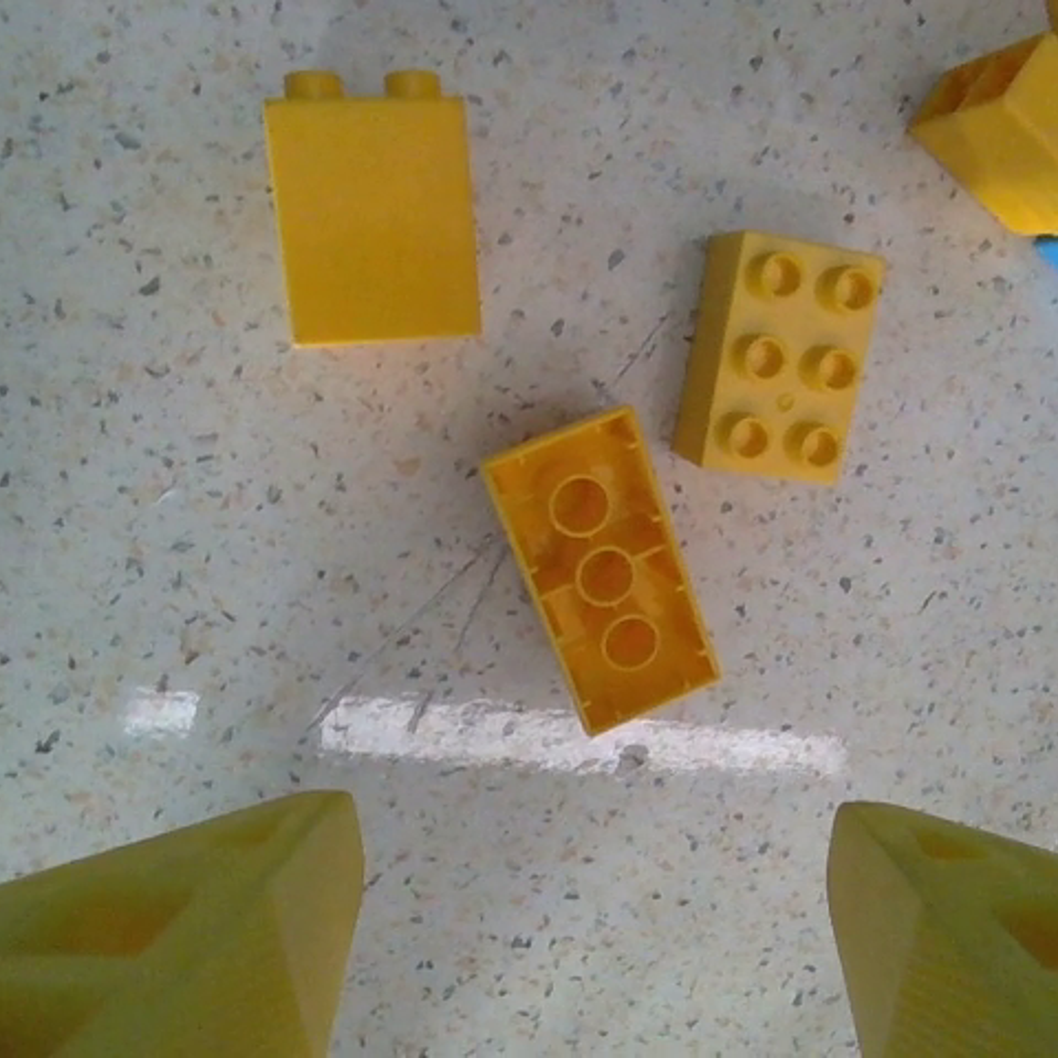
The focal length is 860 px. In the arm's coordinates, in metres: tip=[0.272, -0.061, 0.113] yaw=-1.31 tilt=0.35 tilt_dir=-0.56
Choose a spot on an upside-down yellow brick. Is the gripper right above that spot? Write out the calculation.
Upside-down yellow brick: pixel (600, 567)
Where the gripper would land: (477, 574)
Error right in the image ≈ 0.023 m
Error up in the image ≈ 0.005 m
Image right, in the arm's axes = (cos(yaw), sin(yaw)) = (cos(-1.31), sin(-1.31)) = (0.258, -0.966)
Image up, in the arm's axes = (-sin(yaw), cos(yaw)) = (0.966, 0.258)
Move = error right × image right + error up × image up = 0.023 × (0.258, -0.966) + 0.005 × (0.966, 0.258) = (0.011, -0.021) m
Target = tip + move = (0.272, -0.061) + (0.011, -0.021) = (0.283, -0.082) m
Length of the move = √(0.011² + (-0.021)²) = 0.024 m
Lined up (within 0.02 m)? 0.024 ≥ 0.02, so no
